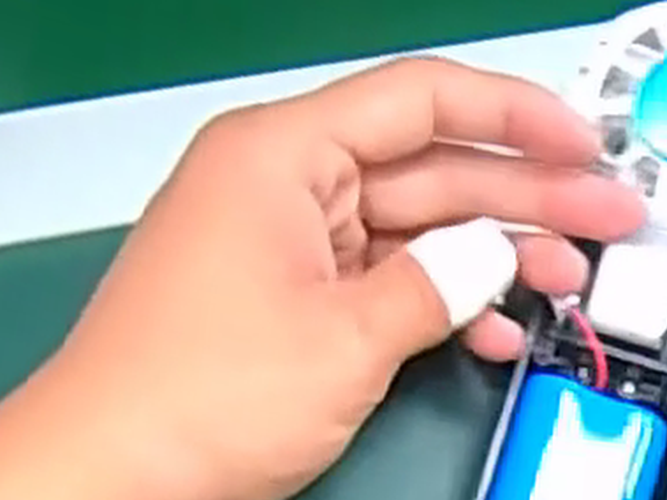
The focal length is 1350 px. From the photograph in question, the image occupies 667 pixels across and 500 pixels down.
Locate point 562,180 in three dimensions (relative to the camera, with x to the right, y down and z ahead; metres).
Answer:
(0.052, -0.016, 0.303)

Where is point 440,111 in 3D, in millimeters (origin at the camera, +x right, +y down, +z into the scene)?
(23, -30, 293)

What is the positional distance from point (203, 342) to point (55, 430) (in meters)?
0.033

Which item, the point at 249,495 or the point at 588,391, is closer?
the point at 249,495

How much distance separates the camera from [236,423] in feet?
0.876

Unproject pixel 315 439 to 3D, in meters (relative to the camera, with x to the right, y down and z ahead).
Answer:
(-0.004, 0.038, 0.273)

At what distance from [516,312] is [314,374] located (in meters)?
0.067

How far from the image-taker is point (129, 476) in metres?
0.263

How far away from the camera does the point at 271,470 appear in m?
0.271

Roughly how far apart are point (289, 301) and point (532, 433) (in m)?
0.080

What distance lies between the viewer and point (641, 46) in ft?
1.040

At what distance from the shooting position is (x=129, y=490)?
26.3 cm

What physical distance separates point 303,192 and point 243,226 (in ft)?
0.053

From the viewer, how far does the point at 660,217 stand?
313mm

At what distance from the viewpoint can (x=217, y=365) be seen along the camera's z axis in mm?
267

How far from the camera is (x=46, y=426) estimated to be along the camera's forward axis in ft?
0.878

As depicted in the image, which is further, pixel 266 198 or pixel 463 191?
pixel 463 191

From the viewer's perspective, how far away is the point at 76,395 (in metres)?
0.271

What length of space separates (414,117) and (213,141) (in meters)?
0.043

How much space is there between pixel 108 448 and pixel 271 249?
5.1cm

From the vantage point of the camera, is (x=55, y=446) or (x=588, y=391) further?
(x=588, y=391)
